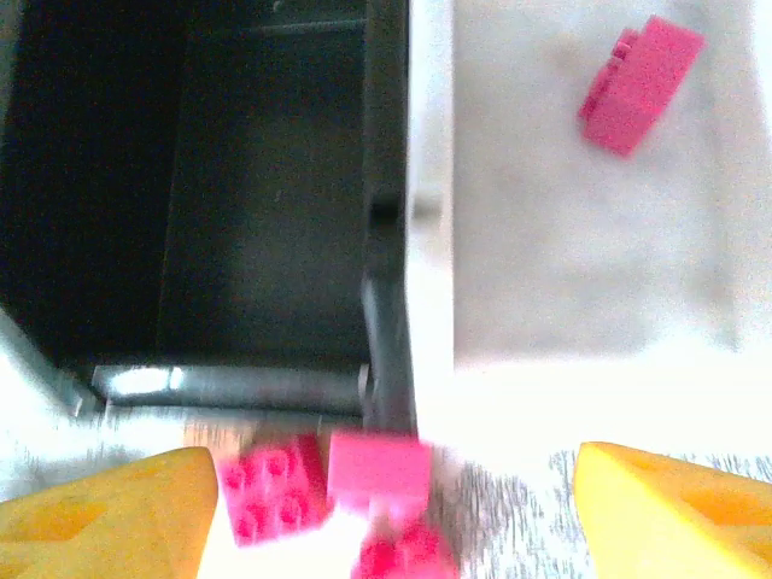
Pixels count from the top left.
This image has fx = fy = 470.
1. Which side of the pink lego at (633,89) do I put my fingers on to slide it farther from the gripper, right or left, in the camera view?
left
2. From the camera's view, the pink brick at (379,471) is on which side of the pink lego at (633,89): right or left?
left
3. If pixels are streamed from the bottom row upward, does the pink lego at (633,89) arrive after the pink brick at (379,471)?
yes
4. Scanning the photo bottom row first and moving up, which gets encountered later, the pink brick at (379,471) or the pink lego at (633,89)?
the pink lego
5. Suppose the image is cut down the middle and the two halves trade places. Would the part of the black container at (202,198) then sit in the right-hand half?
yes
